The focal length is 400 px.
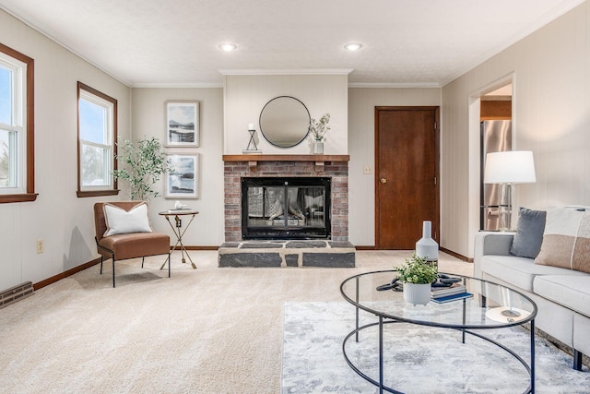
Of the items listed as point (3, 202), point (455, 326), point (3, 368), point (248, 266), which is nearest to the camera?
point (455, 326)

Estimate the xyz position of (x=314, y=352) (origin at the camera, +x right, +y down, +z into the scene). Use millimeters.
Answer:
(109, 860, 2225)

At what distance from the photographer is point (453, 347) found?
2.28 metres

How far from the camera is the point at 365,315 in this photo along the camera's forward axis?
111 inches

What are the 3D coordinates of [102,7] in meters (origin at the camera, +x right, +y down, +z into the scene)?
(-1.55, -1.52, 3.25)

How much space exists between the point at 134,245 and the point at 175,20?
209cm

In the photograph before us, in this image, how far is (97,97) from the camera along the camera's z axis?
4.80 metres

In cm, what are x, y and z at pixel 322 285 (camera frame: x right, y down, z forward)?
(25, 83, 377)

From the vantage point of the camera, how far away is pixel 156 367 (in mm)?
2076

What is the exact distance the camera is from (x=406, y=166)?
577 cm

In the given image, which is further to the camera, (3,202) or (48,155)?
(48,155)

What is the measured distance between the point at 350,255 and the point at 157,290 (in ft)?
6.92

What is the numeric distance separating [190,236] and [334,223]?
2093 millimetres

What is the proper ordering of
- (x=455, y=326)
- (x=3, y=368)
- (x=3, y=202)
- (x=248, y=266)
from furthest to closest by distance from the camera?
(x=248, y=266) > (x=3, y=202) > (x=3, y=368) > (x=455, y=326)

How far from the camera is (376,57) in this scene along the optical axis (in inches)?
180

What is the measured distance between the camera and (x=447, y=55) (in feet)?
14.7

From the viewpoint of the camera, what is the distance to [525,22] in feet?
11.6

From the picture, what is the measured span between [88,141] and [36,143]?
1.05 meters

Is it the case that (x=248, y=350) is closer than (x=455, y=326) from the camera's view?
No

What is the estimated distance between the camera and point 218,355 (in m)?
2.22

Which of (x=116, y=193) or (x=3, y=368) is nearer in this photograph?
(x=3, y=368)

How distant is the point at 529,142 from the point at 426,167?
212cm

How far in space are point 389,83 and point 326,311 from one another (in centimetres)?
383
